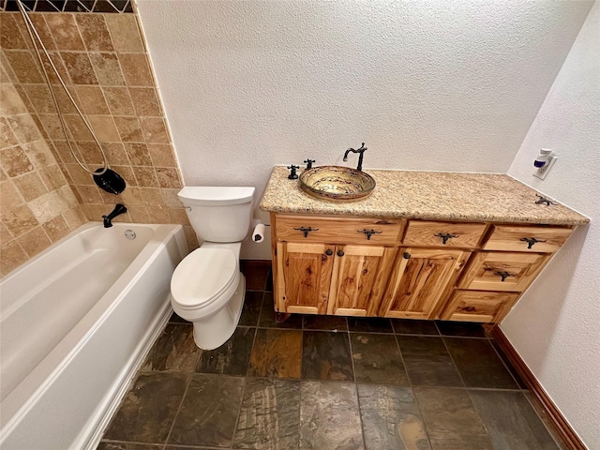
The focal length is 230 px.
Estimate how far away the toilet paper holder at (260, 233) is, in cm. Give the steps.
Edge pixels: (263, 223), (255, 242)
True span ≈ 11.8 cm
Span in the image = √((263 - 255)² + (242 - 223)²) = 21 px
Distance = focal length × true span / span in the image = 230 × 11.8 / 21 = 129.2 cm
